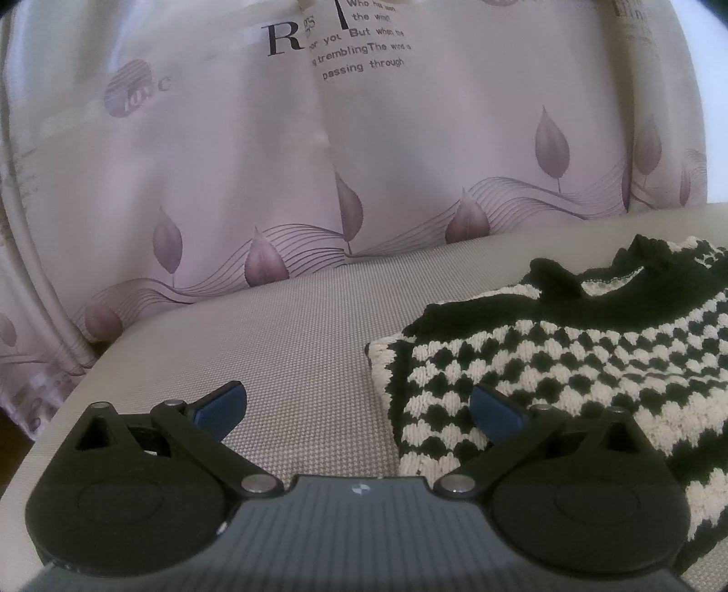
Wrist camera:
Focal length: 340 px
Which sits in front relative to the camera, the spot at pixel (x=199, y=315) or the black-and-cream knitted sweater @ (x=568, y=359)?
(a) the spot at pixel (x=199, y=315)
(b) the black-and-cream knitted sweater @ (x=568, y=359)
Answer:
b
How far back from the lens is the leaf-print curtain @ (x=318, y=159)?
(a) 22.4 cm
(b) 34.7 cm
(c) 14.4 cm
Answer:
b
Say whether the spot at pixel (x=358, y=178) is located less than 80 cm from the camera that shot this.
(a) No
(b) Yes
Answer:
b
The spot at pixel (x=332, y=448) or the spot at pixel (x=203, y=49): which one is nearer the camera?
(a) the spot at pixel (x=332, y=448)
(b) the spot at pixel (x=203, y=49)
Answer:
a
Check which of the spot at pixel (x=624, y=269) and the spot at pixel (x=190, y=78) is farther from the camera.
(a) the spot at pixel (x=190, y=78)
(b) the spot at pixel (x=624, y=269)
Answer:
a
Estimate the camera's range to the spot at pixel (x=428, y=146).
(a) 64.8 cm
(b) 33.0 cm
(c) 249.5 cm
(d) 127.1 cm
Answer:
b
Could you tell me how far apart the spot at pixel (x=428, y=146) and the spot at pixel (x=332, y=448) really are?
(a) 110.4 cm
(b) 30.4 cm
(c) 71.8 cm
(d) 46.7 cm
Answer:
b
